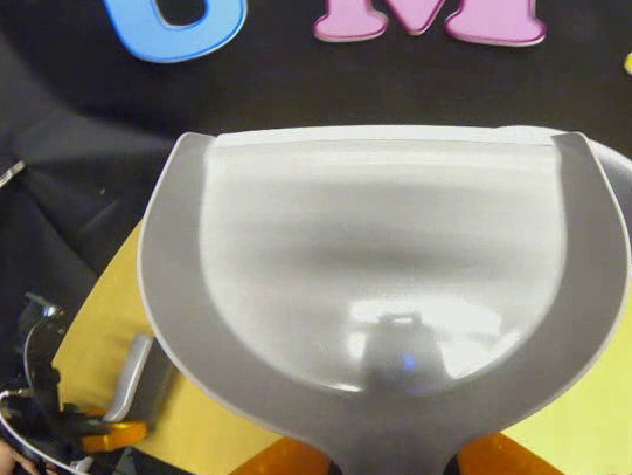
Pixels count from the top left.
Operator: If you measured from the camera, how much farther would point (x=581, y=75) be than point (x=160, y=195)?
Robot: 27.1cm.
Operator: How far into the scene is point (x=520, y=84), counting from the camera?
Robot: 50.6cm.
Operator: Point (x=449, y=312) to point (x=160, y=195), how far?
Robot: 14.2cm.
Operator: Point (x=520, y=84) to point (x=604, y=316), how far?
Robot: 56.3cm.
